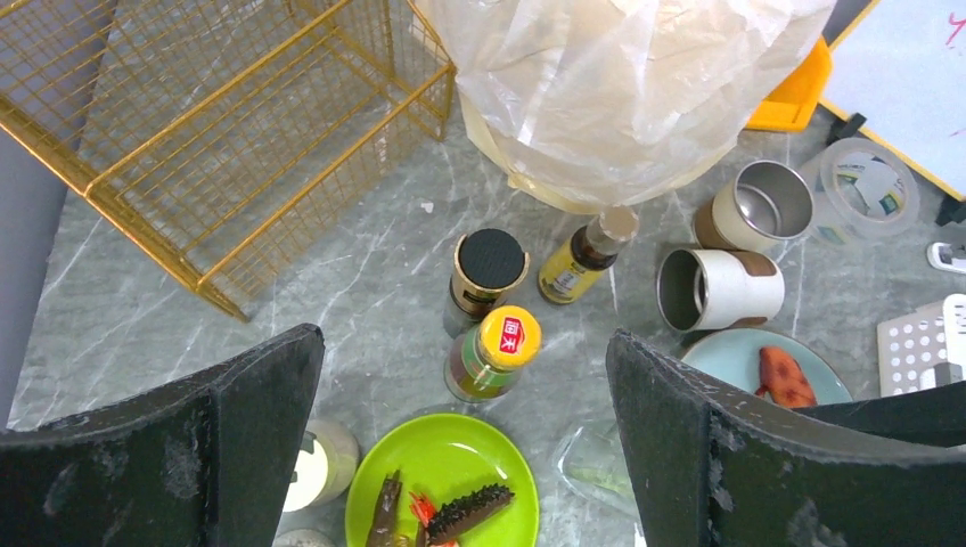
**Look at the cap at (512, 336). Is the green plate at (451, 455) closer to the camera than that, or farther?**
farther

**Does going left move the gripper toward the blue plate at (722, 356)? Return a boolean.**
false

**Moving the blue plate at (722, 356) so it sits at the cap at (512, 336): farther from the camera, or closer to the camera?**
closer

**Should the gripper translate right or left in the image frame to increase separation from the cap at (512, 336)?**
left

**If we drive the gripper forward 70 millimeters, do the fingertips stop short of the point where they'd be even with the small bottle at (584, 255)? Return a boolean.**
true

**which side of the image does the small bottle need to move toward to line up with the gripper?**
left

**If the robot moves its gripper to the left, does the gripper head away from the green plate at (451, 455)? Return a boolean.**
false

